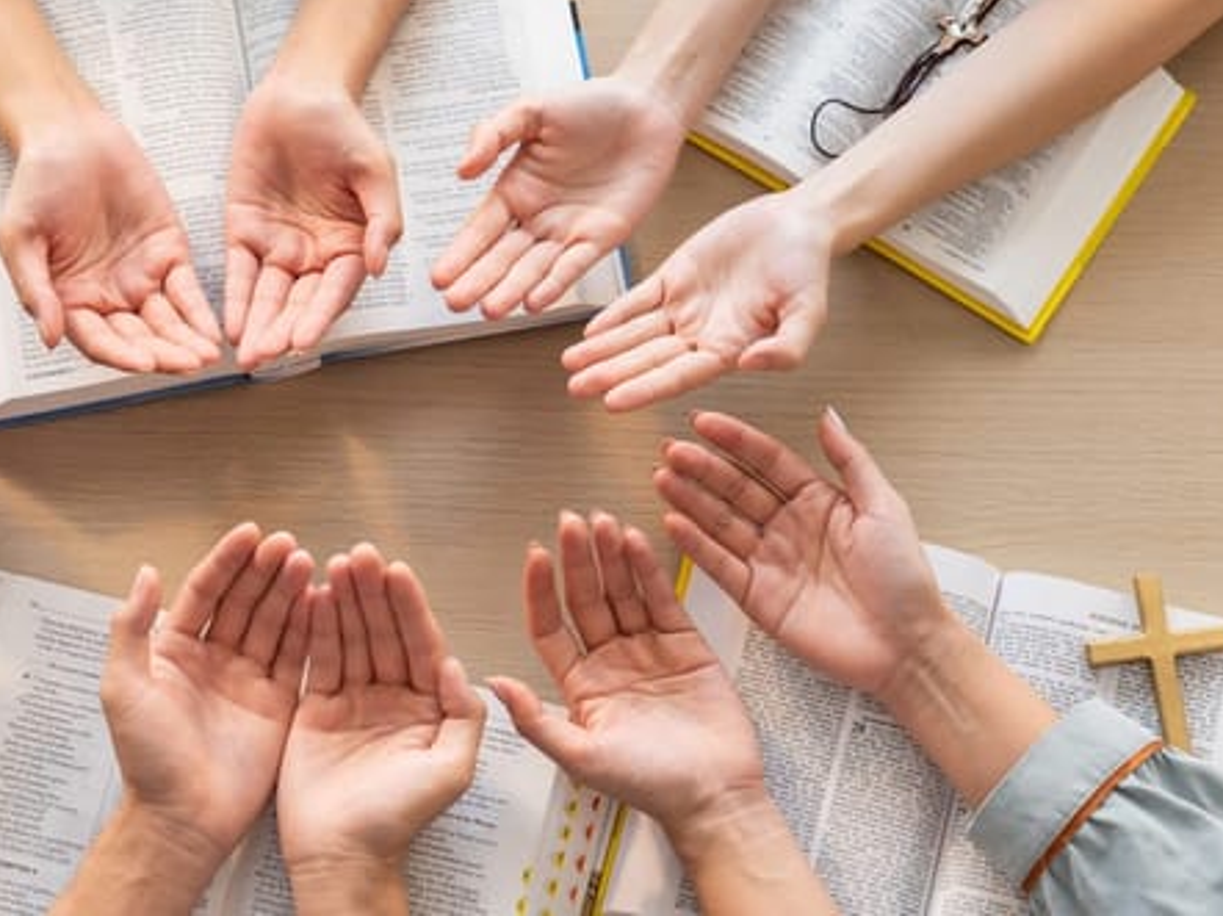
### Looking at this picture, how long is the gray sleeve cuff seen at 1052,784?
around 0.10 m

